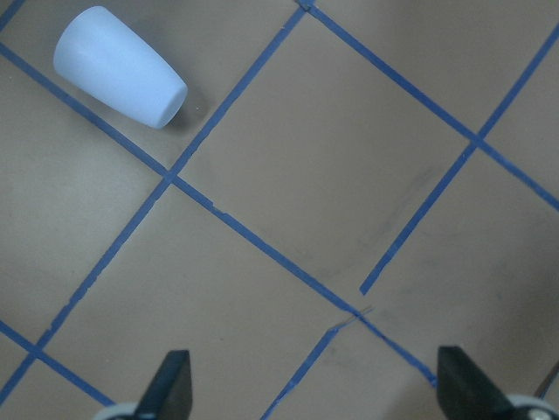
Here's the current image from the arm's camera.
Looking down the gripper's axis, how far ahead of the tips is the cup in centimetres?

22.7 cm

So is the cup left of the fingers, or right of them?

left

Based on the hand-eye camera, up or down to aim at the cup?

up

